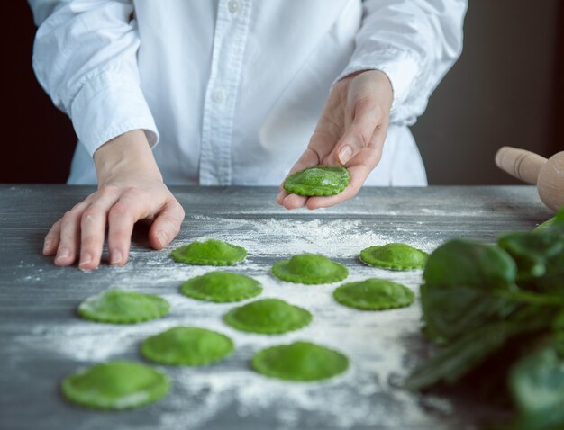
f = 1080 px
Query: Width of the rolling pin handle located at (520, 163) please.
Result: approx. 2.9 centimeters
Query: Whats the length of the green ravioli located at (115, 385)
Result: approx. 6.9 centimeters
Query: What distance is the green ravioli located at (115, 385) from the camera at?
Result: approx. 68.8 centimeters
